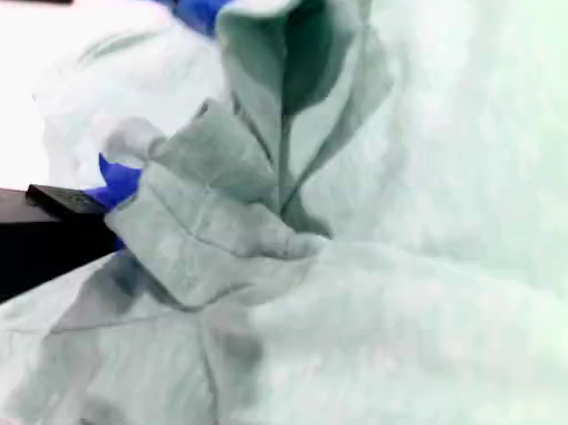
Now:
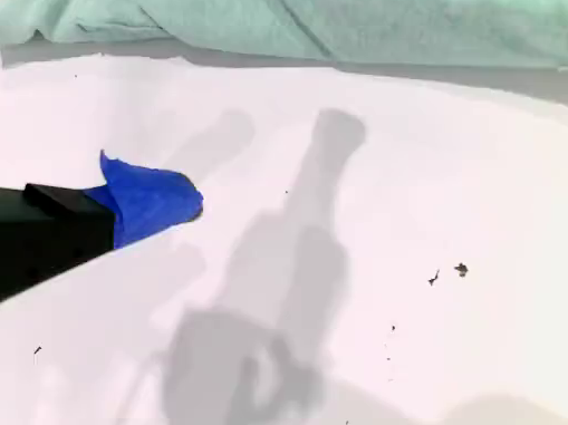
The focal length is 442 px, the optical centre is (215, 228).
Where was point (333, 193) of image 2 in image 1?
out of view
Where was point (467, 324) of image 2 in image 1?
out of view
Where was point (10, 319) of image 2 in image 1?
out of view
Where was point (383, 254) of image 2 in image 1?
out of view
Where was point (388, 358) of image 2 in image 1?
out of view
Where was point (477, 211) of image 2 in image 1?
out of view
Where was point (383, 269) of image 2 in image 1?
out of view
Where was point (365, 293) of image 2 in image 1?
out of view
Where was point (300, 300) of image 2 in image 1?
out of view
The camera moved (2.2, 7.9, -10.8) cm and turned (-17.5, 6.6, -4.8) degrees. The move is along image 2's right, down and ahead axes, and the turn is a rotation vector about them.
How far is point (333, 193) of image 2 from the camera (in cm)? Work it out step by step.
In image 1: out of view, so can't triangulate
Depth ≈ 14.9 cm
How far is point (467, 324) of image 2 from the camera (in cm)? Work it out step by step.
In image 1: out of view, so can't triangulate
Depth ≈ 11.9 cm
